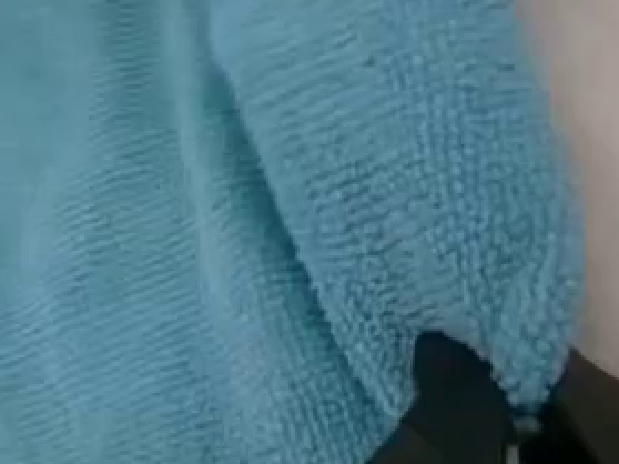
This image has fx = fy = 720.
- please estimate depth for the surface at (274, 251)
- It's 12.5 centimetres away.
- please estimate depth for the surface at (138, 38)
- It's 15.2 centimetres away.
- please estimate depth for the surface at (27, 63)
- It's 16.4 centimetres away.
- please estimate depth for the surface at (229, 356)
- It's 12.8 centimetres away.
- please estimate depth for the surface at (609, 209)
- It's 10.5 centimetres away.
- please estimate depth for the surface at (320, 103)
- It's 11.2 centimetres away.
